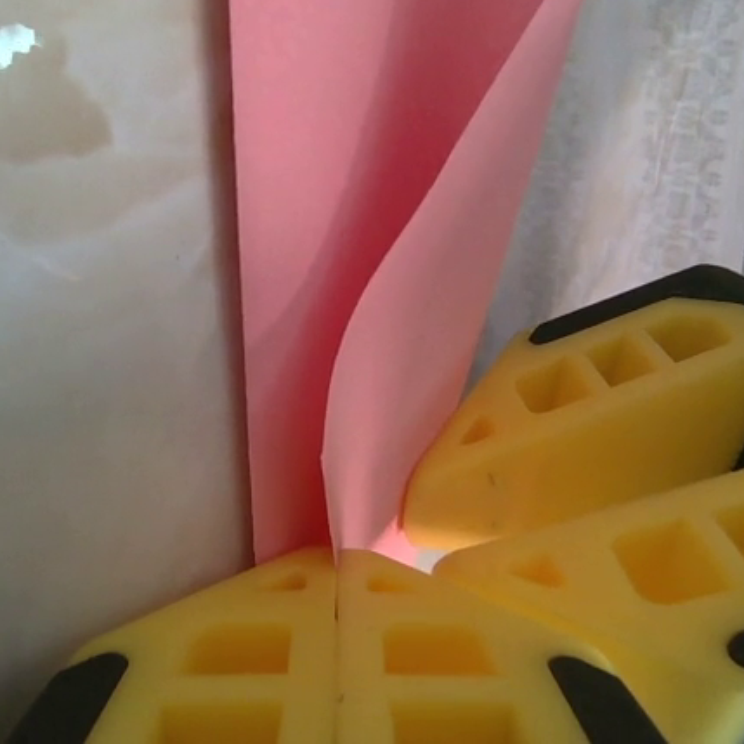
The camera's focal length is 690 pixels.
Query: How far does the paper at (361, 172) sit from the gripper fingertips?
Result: That's about 5.6 centimeters.
